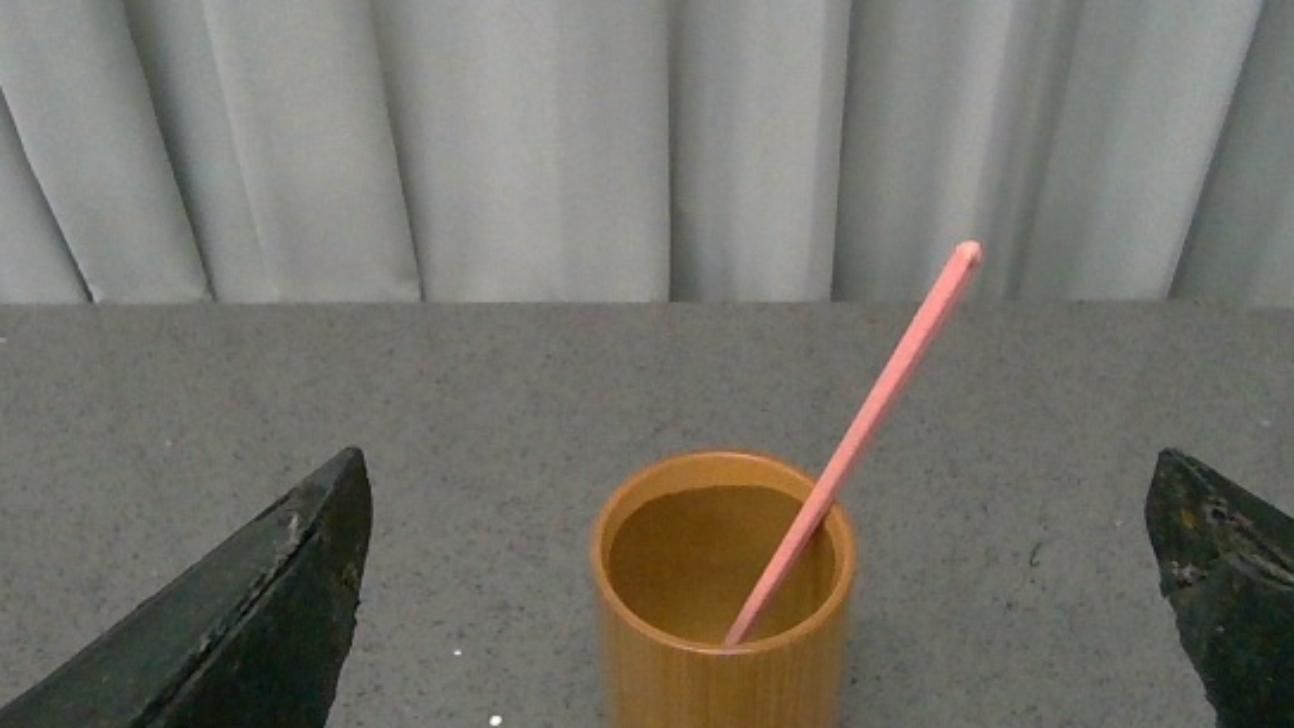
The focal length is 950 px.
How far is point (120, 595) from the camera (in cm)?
42.9
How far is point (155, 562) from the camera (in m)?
0.446
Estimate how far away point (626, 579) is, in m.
0.316
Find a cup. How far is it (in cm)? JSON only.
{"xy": [719, 726], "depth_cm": 27.9}
